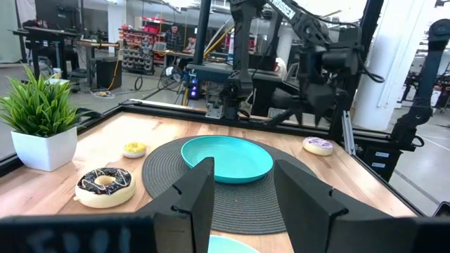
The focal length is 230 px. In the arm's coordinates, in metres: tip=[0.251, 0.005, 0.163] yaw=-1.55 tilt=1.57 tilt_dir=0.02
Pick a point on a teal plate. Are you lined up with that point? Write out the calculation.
Teal plate: at (226, 157)
Going straight down, the gripper lands: below the picture
Error right in the picture ≈ 0.015 m
Error up in the picture ≈ 0.399 m
Picture right, in the arm's axes = (cos(yaw), sin(yaw)) = (cos(-1.55), sin(-1.55)) = (0.021, -1.000)
Picture up, in the arm's axes = (-sin(yaw), cos(yaw)) = (1.000, 0.021)
Move = error right · picture right + error up · picture up = 0.015 · (0.021, -1.000) + 0.399 · (1.000, 0.021) = (0.399, -0.007) m
Goal = tip + move = (0.251, 0.005) + (0.399, -0.007) = (0.650, -0.002) m
Length of the move = √(0.399² + (-0.007)²) = 0.399 m
Lined up (within 0.02 m)? 0.399 ≥ 0.02, so no
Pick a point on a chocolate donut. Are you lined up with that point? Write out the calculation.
Chocolate donut: at (104, 184)
Going straight down, the gripper lands: below the picture
Error right in the picture ≈ -0.171 m
Error up in the picture ≈ 0.188 m
Picture right, in the arm's axes = (cos(yaw), sin(yaw)) = (cos(-1.55), sin(-1.55)) = (0.021, -1.000)
Picture up, in the arm's axes = (-sin(yaw), cos(yaw)) = (1.000, 0.021)
Move = error right · picture right + error up · picture up = -0.171 · (0.021, -1.000) + 0.188 · (1.000, 0.021) = (0.184, 0.175) m
Goal = tip + move = (0.251, 0.005) + (0.184, 0.175) = (0.435, 0.180) m
Length of the move = √(0.184² + 0.175²) = 0.254 m
Lined up (within 0.02 m)? 0.254 ≥ 0.02, so no
